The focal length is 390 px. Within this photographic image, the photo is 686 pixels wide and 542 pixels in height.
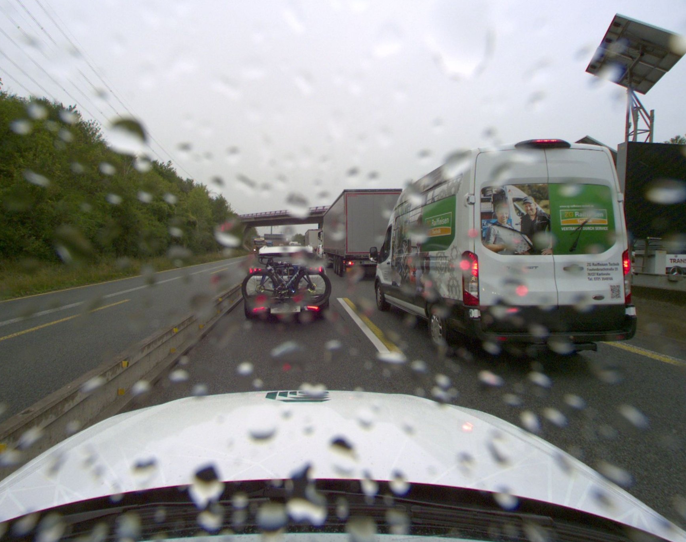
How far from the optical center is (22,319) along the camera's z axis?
7.79 m

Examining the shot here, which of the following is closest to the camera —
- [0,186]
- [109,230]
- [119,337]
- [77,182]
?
[119,337]

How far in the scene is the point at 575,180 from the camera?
4824mm

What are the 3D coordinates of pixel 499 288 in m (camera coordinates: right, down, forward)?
(1.74, 0.18, 4.70)

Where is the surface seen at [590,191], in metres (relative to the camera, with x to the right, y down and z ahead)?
(2.83, -0.93, 4.86)

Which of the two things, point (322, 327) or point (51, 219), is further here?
point (51, 219)

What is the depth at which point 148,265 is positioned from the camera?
25.2m

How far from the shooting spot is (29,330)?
667 cm

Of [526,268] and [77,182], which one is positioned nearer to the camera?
[526,268]

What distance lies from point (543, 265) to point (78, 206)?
22812mm

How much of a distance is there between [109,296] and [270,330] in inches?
309

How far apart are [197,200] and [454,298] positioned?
178 feet

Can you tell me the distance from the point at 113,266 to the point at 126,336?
63.8ft

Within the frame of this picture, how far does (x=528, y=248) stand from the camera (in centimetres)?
475

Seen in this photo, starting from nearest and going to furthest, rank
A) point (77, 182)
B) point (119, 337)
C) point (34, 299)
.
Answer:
point (119, 337)
point (34, 299)
point (77, 182)

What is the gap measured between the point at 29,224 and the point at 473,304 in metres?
20.3

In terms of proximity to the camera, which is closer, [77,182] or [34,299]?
[34,299]

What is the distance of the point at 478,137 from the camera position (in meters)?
4.64

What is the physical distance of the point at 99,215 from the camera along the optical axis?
2421cm

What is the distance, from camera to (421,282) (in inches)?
250

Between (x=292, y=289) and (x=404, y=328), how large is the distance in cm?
218

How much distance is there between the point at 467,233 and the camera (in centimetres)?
477

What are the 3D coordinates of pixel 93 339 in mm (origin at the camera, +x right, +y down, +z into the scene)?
(-4177, 1130, 6031)
